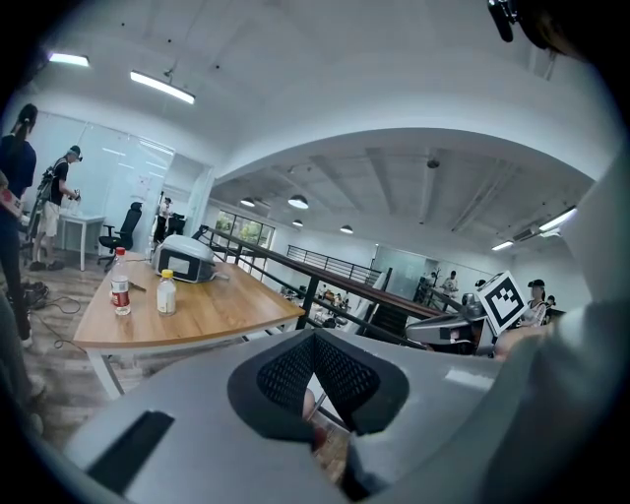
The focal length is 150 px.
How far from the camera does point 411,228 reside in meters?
5.34

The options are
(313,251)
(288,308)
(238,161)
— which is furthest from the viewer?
(313,251)

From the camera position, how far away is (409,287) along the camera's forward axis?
218.61 inches

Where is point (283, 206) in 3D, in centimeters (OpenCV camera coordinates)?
(-155.1, -235.9, 706.5)

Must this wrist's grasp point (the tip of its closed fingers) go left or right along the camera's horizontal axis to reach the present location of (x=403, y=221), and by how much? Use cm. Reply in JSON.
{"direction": "right", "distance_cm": 360.5}

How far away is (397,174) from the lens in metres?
3.08

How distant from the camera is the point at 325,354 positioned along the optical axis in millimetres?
92

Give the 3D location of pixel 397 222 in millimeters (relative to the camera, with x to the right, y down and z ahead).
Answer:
(3402, -1287, 5635)

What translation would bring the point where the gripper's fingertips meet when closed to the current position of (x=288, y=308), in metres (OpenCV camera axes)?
(-0.160, 0.270, 0.739)

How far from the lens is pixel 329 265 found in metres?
7.20

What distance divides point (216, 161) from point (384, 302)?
419.7 cm

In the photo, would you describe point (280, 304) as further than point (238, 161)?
No

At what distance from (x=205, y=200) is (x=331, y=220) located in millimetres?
5416

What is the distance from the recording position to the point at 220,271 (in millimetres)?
1096

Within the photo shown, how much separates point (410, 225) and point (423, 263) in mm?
1663

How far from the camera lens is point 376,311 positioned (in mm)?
5072

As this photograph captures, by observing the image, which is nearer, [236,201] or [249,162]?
[249,162]

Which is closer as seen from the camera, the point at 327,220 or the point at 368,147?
the point at 368,147

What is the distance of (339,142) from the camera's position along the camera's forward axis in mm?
1203

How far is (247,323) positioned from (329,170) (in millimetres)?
4444

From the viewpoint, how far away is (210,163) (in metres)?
2.75

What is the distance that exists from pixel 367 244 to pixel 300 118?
5575mm

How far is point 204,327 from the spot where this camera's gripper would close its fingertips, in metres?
0.58

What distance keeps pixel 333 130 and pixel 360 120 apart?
0.27 metres

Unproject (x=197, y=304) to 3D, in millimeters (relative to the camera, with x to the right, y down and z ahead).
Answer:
(-537, 232, 563)

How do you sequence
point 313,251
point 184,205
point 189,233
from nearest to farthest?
point 189,233 → point 184,205 → point 313,251

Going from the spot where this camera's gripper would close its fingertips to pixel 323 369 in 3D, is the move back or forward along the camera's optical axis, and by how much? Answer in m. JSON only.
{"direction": "back", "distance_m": 0.018}
